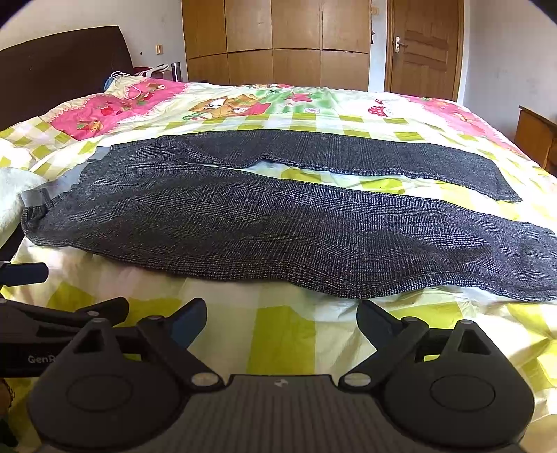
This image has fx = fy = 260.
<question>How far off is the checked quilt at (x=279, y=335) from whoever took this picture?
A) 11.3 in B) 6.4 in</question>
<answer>B</answer>
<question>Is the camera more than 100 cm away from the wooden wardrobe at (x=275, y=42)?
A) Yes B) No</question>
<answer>A</answer>
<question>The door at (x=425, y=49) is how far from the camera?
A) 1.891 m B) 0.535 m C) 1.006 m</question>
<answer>A</answer>
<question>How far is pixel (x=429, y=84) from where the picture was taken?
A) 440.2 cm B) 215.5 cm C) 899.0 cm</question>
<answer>B</answer>
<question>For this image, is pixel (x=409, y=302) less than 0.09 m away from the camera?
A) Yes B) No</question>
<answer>B</answer>
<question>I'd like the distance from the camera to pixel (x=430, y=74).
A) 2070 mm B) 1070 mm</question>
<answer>A</answer>
